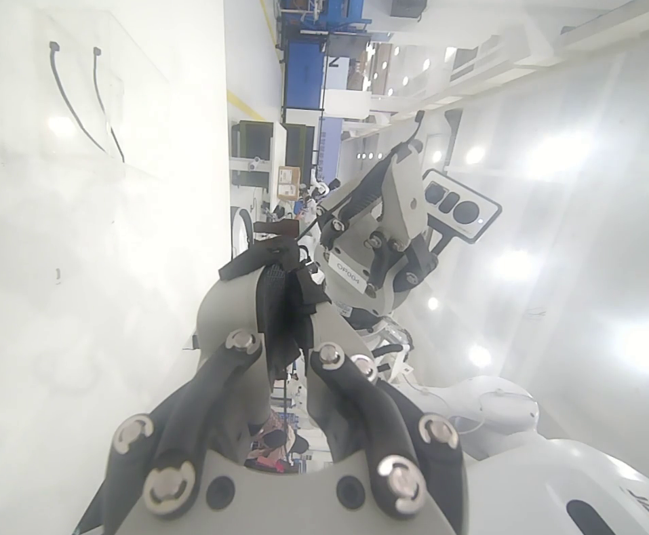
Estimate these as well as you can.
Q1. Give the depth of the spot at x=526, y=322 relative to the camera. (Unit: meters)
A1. Roughly 4.710 m from the viewpoint.

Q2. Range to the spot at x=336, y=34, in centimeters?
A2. The spot at x=336, y=34 sits about 491.2 cm away.

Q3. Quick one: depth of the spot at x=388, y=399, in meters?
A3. I'd estimate 0.079 m.

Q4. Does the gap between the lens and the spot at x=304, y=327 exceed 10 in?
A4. nope

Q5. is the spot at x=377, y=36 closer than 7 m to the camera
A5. yep

